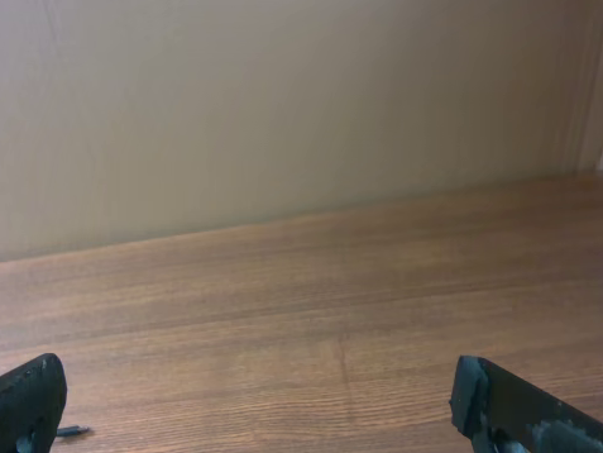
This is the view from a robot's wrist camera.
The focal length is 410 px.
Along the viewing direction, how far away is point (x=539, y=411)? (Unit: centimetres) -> 7.3
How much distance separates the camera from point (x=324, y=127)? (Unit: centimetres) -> 60.2
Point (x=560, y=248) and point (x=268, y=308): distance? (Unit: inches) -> 13.1
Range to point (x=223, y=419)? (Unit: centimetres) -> 30.8
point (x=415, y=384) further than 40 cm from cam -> No.
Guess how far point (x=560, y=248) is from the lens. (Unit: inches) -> 18.9
